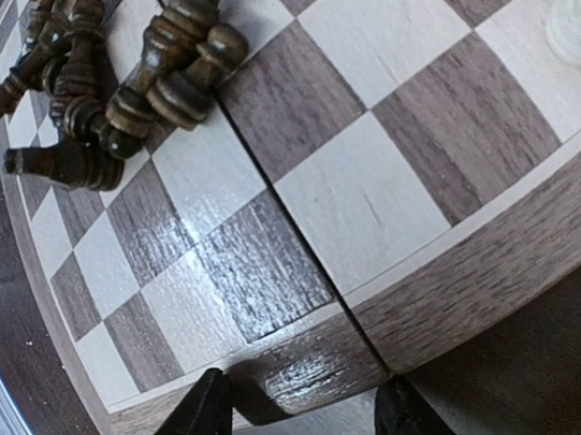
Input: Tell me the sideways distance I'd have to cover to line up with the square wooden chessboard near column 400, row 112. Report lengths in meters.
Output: 0.021 to the right
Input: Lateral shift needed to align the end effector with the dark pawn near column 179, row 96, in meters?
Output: 0.032 to the left
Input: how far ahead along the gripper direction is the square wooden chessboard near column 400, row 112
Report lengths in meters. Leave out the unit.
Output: 0.016
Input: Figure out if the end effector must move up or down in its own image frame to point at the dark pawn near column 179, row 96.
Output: up
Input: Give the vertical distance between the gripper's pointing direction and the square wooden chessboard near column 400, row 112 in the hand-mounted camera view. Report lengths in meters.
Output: 0.071 up
